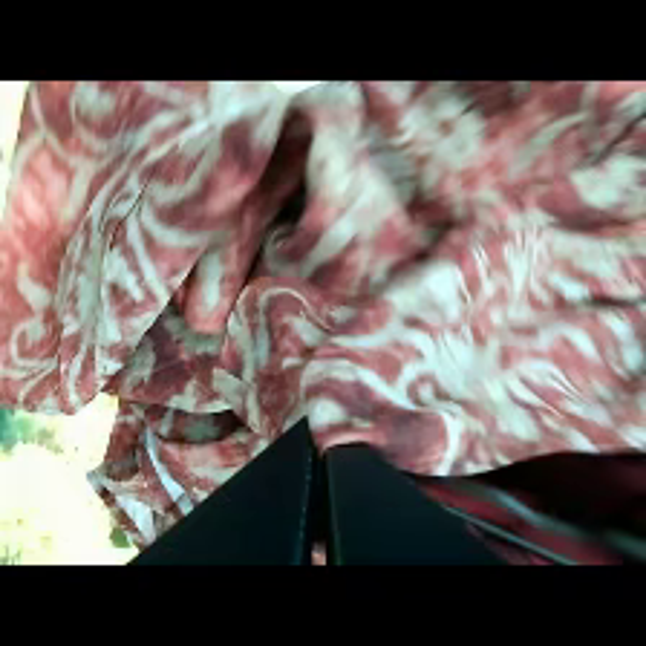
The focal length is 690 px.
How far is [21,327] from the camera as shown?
37.2cm

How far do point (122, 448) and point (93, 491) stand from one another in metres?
0.029

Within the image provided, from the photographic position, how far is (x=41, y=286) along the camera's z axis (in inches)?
14.73

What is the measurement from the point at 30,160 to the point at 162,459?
0.173m

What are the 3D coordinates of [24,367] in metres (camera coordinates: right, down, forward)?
(-0.146, 0.018, 0.365)

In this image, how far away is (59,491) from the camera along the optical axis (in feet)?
1.288

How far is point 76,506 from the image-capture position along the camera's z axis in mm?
395

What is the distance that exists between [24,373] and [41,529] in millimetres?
94

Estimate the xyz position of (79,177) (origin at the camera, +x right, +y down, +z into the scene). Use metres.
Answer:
(-0.116, -0.082, 0.362)

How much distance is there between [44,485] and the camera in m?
0.391

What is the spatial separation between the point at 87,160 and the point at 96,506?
19.4 cm

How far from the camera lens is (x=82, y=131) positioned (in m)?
0.359

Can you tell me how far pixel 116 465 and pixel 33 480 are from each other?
0.152ft

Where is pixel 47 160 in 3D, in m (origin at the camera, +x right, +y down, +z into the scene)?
(-0.133, -0.091, 0.362)

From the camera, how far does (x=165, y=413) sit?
1.235 feet

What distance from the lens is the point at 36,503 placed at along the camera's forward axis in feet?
1.280

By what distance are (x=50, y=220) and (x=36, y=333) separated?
0.061 metres

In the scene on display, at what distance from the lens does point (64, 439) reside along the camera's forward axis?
0.392 metres
